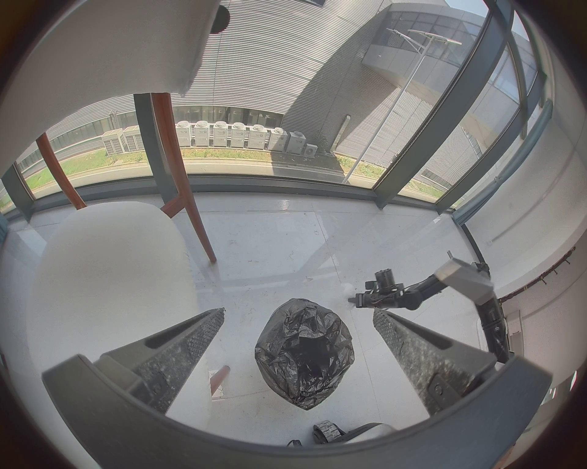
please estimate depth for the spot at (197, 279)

roughly 0.536 metres

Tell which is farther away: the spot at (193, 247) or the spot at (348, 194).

the spot at (348, 194)

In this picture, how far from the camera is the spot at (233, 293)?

roughly 0.556 metres

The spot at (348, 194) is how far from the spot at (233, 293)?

roughly 0.919 metres

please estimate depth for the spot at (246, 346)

roughly 0.475 metres

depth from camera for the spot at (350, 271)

roughly 0.770 metres

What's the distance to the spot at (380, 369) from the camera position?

roughly 0.547 metres

